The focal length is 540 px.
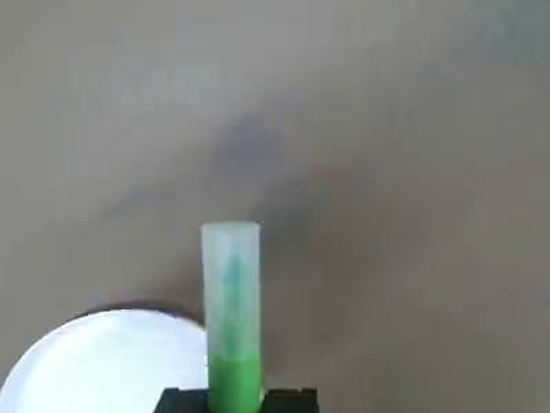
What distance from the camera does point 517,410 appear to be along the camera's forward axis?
0.388 metres

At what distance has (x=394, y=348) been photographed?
374 millimetres

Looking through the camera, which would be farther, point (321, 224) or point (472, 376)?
point (472, 376)

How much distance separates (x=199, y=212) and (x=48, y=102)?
11.4 centimetres

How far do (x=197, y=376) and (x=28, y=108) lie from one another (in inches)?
8.07

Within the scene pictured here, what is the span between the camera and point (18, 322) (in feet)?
1.153

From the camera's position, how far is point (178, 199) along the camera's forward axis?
34.8 cm

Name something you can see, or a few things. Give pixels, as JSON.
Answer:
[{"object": "green marker", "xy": [233, 387]}]

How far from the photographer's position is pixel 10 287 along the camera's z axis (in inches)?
13.69

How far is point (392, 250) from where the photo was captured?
0.364 metres

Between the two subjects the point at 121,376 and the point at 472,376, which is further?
the point at 472,376

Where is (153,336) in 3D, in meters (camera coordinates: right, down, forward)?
(-0.082, 0.087, 0.352)

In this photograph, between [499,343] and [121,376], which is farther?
[499,343]

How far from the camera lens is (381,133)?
352mm

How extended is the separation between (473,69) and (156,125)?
0.206 metres

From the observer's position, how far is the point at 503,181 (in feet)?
1.191

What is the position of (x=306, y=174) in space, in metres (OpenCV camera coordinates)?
(0.021, -0.020, 0.352)

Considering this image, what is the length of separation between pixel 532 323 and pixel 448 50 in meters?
0.201
